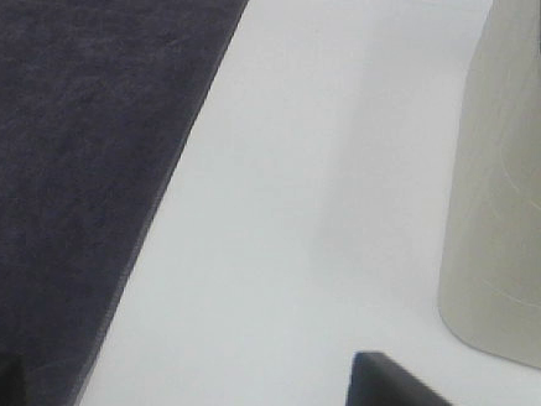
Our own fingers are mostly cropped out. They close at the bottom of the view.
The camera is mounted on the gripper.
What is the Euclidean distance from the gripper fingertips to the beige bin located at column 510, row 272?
approx 273 millimetres

